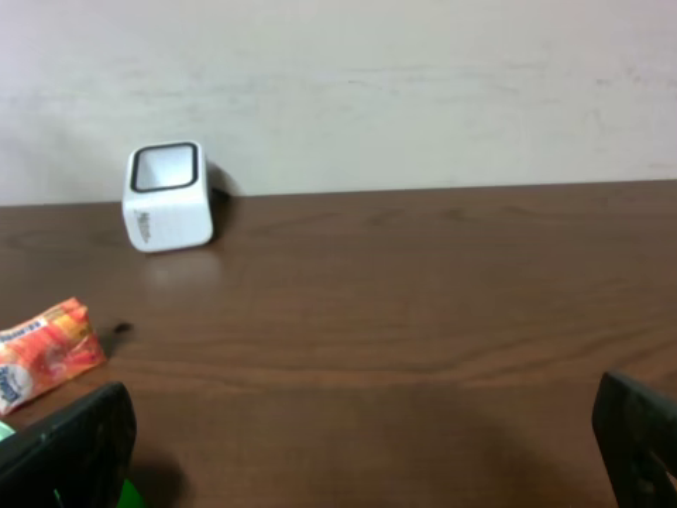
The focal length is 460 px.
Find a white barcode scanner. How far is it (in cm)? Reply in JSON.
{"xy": [167, 195], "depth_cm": 47.2}
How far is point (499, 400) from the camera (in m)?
0.30
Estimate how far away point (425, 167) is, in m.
0.58
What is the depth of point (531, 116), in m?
0.54
